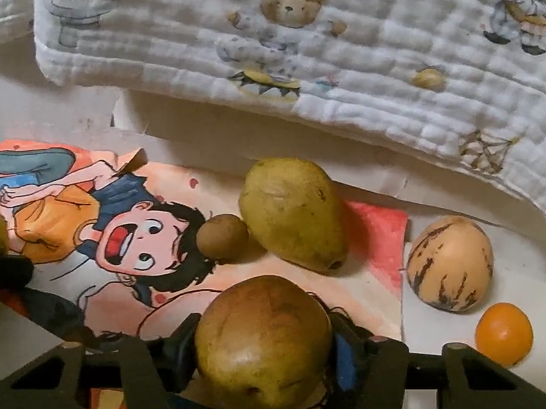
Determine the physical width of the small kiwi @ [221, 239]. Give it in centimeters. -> 3.0
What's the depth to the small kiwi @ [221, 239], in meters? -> 0.201
